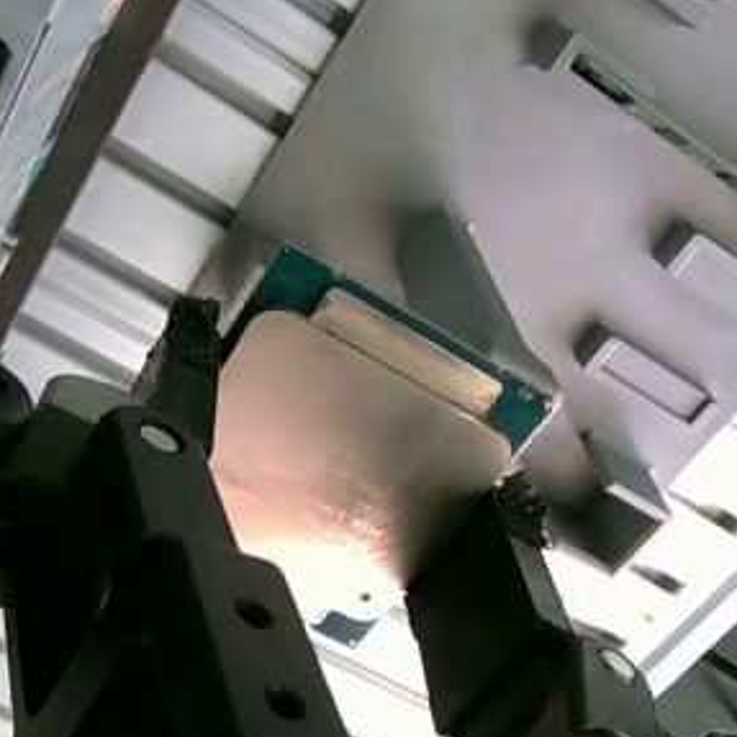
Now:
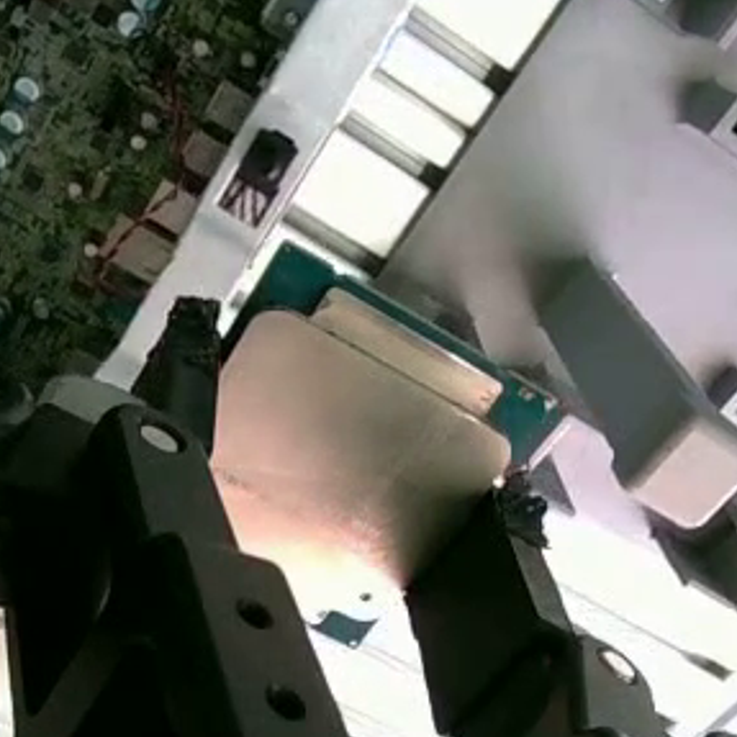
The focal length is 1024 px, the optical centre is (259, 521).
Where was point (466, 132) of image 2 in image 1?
[309, 76]
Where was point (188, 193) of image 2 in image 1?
hidden
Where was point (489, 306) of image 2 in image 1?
[346, 259]
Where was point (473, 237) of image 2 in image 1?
[324, 186]
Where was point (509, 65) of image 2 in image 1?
[349, 5]
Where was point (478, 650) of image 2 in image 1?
on the gripper
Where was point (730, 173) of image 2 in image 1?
[579, 116]
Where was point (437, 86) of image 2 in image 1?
[277, 28]
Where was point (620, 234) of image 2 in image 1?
[473, 183]
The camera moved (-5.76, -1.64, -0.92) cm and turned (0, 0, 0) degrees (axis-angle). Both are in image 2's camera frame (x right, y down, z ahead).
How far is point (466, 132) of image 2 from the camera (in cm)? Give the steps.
Same point in image 1: (309, 76)
Lens distortion: small
With the camera's turn undone = (309, 76) rotated by (0, 0, 0) degrees = (309, 76)
Disparity in x = 309 − 466 = -157 px
Pixels from centre = 309 − 259 = 50 px
Depth = (focal length × move right − pixels from centre × move ahead) / disparity = (1024 × (-5.76) − 50 × (-0.92)) / (-157) = (-5898.24 − (-46)) / (-157) = -5852.24 / (-157) = 37.3 cm
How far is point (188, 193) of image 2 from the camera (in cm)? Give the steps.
Same point in image 1: hidden, so can't triangulate
Depth by eye ≈ 33.5 cm
